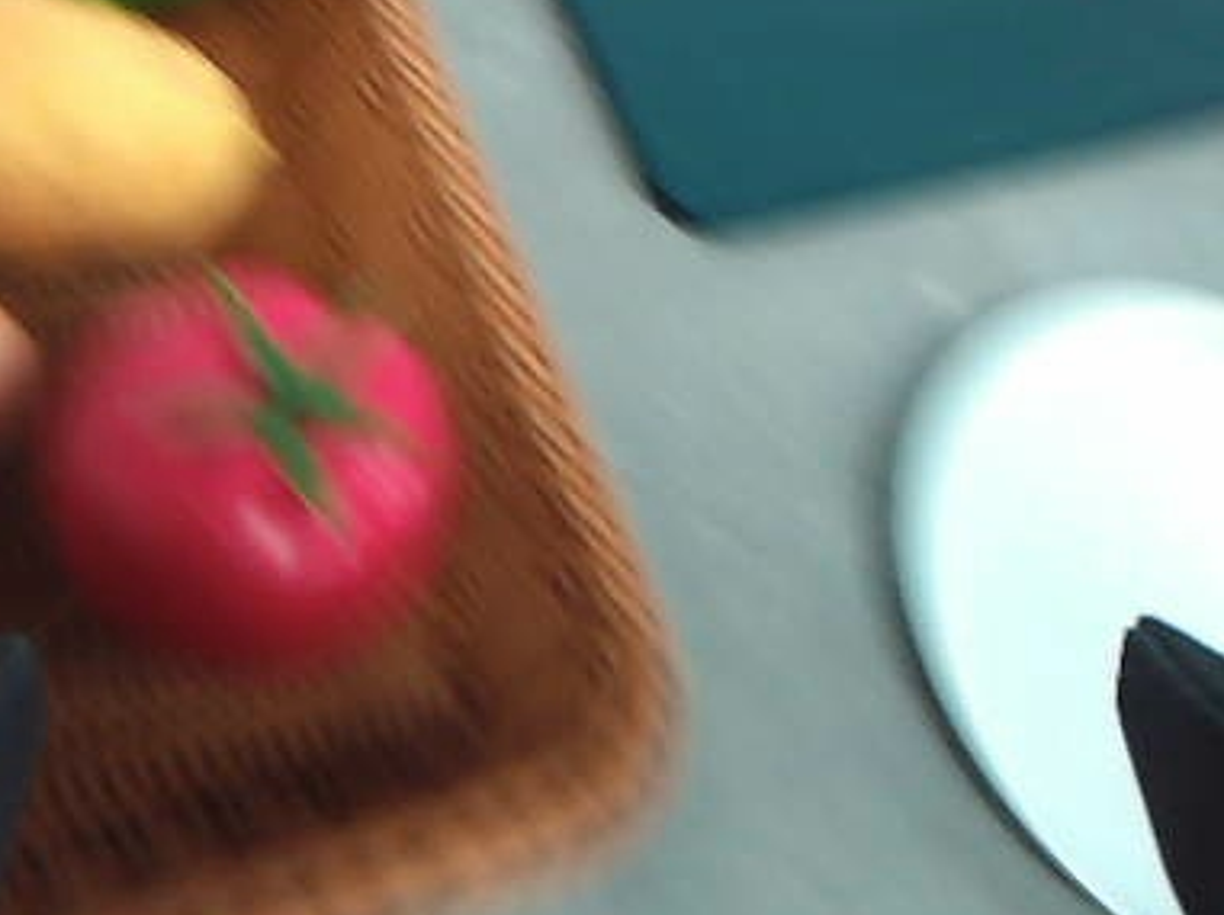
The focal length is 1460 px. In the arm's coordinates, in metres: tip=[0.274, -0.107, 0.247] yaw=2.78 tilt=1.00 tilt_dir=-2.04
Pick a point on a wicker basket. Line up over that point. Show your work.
Wicker basket: pixel (502, 512)
Spot straight below the gripper: below the image
Offset right in the image ≈ 0.008 m
Offset up in the image ≈ 0.107 m
Image right, in the arm's axes = (cos(yaw), sin(yaw)) = (cos(2.78), sin(2.78)) = (-0.935, 0.354)
Image up, in the arm's axes = (-sin(yaw), cos(yaw)) = (-0.354, -0.935)
Move = offset right * image right + offset up * image up = 0.008 * (-0.935, 0.354) + 0.107 * (-0.354, -0.935) = (-0.045, -0.097) m
Goal = tip + move = (0.274, -0.107) + (-0.045, -0.097) = (0.229, -0.204) m
Length of the move = sqrt((-0.045)^2 + (-0.097)^2) = 0.107 m
Lined up before the move (within 0.02 m)? 0.107 >= 0.02, so no
